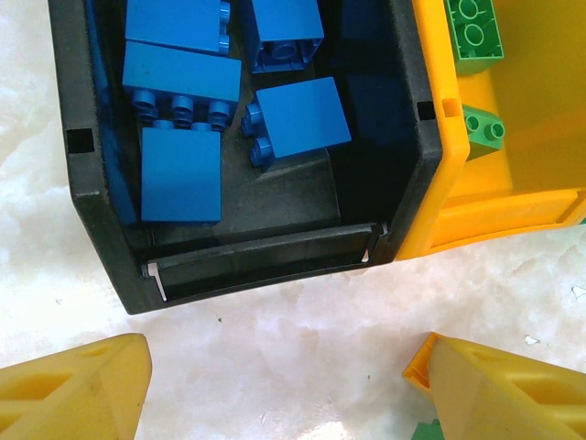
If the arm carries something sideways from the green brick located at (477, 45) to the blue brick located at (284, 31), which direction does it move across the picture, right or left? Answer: left
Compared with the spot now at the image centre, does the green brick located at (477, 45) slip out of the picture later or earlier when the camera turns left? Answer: earlier
